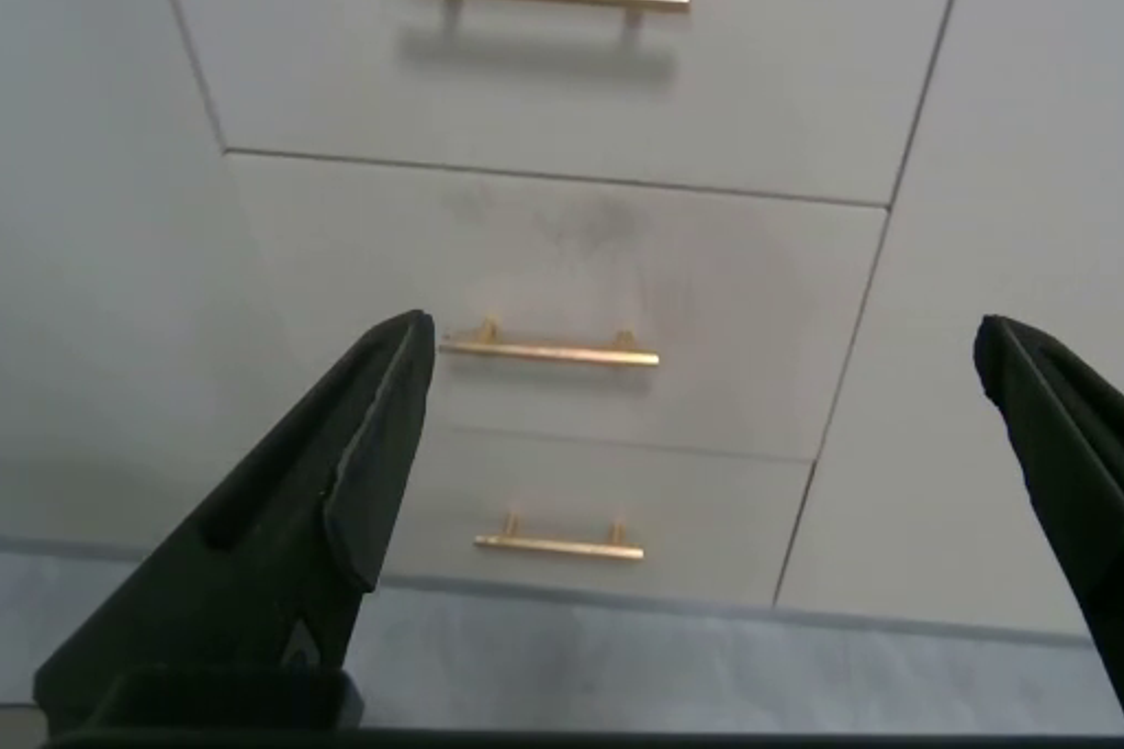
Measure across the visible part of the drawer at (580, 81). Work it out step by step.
Real span: about 39.7 cm
Endpoints: (207, 81), (920, 81)
Apparent span = 920 - 207 = 713 px
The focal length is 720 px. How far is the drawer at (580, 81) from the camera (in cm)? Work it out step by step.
Distance from the camera = focal length * real span / apparent span = 720 * 39.7 / 713 = 40.1 cm
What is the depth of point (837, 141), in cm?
42.1
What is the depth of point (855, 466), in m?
0.614
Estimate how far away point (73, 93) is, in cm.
40.9
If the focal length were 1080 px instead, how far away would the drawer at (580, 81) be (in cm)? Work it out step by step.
Distance from the camera = focal length * real span / apparent span = 1080 * 39.7 / 713 = 60.1 cm
